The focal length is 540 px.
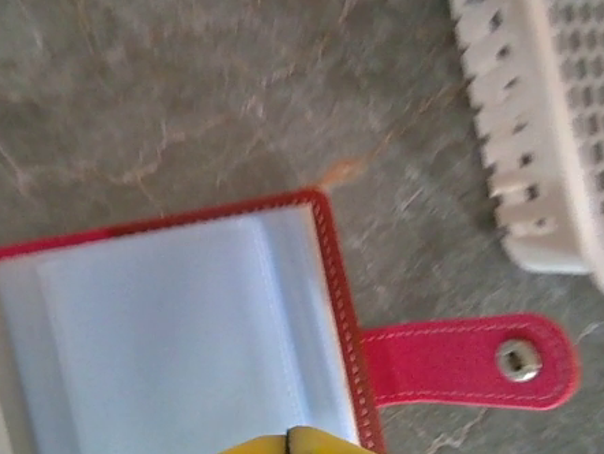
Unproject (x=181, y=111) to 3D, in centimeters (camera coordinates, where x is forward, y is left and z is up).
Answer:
(14.3, 3.2, 3.0)

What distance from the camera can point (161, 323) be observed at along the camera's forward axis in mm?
124

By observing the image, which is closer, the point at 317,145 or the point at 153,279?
the point at 153,279

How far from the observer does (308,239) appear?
0.462ft

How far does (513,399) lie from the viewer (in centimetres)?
12.3

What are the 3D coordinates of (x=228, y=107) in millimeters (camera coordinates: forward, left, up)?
(147, 20, 32)

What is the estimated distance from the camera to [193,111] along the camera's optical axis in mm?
144

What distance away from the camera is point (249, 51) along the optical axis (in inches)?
5.96

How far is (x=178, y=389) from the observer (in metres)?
0.123

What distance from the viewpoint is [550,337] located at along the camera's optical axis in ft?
0.384

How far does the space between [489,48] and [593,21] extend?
0.211 feet

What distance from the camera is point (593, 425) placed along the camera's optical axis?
174mm

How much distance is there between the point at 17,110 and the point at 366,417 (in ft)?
0.390

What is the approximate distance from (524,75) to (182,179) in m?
0.091

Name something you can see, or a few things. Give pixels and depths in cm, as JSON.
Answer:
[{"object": "red card holder", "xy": [332, 287], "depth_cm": 14.4}]

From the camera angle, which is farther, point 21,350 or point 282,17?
point 282,17

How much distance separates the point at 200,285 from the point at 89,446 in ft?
0.143

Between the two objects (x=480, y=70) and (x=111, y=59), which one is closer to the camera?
(x=111, y=59)
